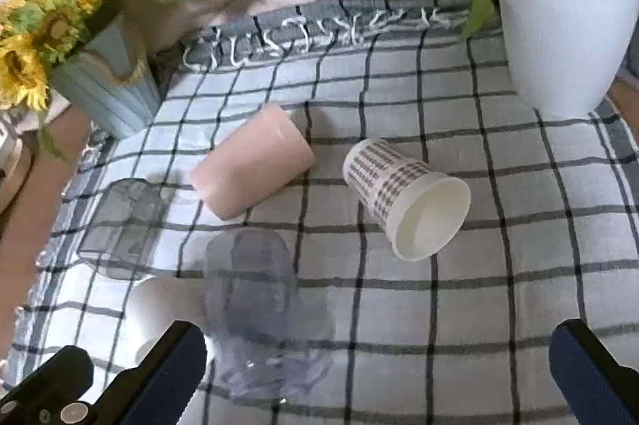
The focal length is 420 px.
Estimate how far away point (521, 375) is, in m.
0.267
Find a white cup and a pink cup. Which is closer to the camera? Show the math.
White cup: at (417, 204), depth ≈ 29.6 cm
Pink cup: at (267, 152), depth ≈ 35.9 cm
Depths: 29.6 < 35.9
Closer: white cup
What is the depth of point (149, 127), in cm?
51.4
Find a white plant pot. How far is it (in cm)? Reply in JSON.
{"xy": [568, 38], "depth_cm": 31.3}
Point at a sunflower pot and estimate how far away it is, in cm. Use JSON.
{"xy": [104, 78], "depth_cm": 42.2}
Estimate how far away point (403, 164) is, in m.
0.317
